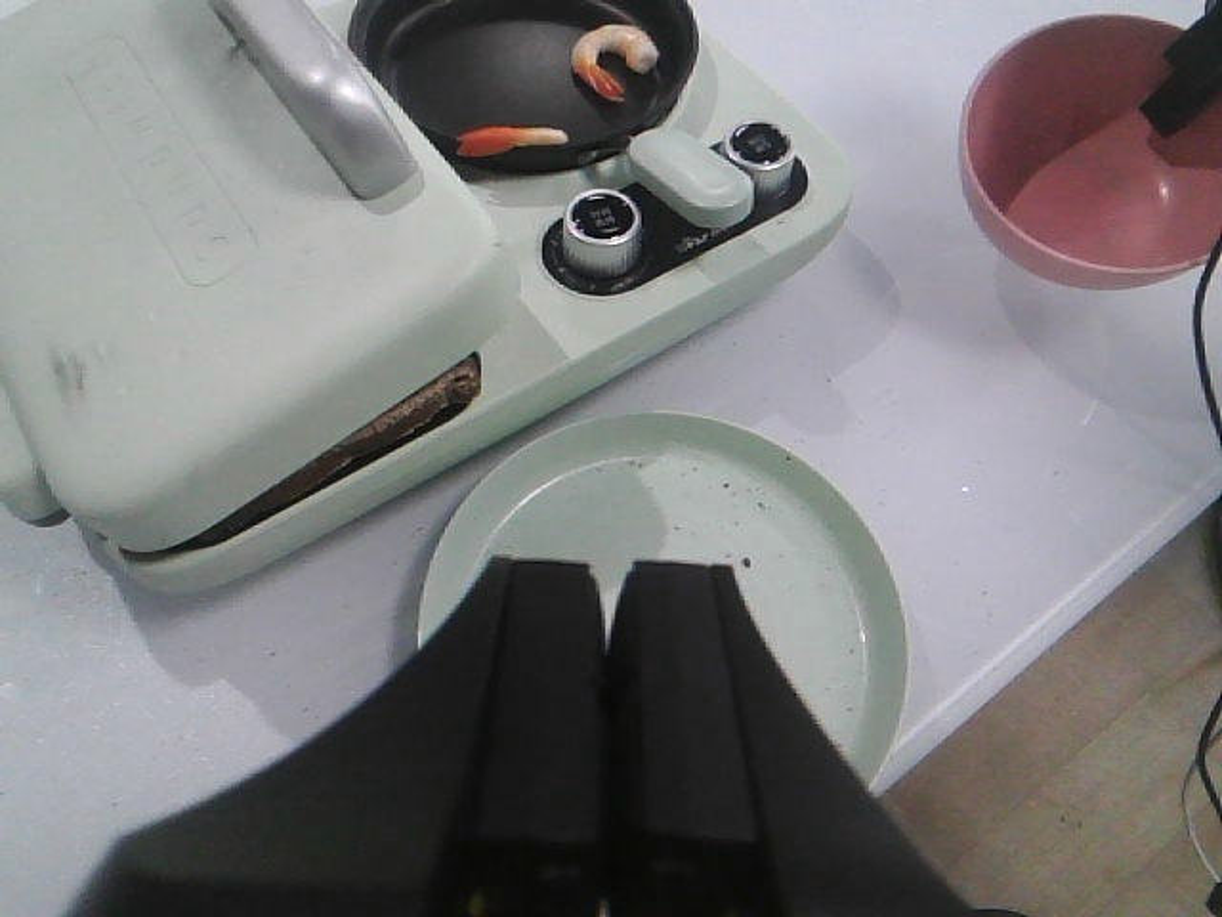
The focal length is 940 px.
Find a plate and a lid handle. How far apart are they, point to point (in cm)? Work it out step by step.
Plate: pixel (613, 491), depth ≈ 40.2 cm
Lid handle: pixel (302, 62), depth ≈ 30.0 cm
Offset across the image ≈ 17.5 cm
Depth offset = 40.2 − 30.0 = 10.2 cm
Straight-line distance = √(offset across the image² + depth offset²) = √(17.5² + 10.2²) = 20.3 cm
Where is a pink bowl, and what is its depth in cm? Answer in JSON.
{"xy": [1089, 199], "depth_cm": 47.1}
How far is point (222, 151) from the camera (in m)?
0.337
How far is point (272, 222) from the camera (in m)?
0.320
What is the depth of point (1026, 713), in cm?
107.4
